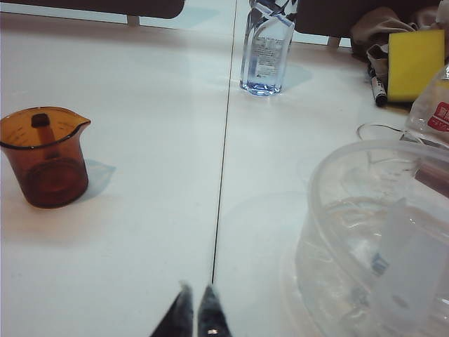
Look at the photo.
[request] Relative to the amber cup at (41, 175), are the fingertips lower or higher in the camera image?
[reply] Lower.
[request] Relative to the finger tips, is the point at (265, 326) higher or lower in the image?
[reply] Lower.
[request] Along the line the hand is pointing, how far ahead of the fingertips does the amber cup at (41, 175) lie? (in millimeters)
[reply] Roughly 133 mm.
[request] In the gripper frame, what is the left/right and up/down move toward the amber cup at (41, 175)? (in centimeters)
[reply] Left by 13 cm and down by 5 cm.
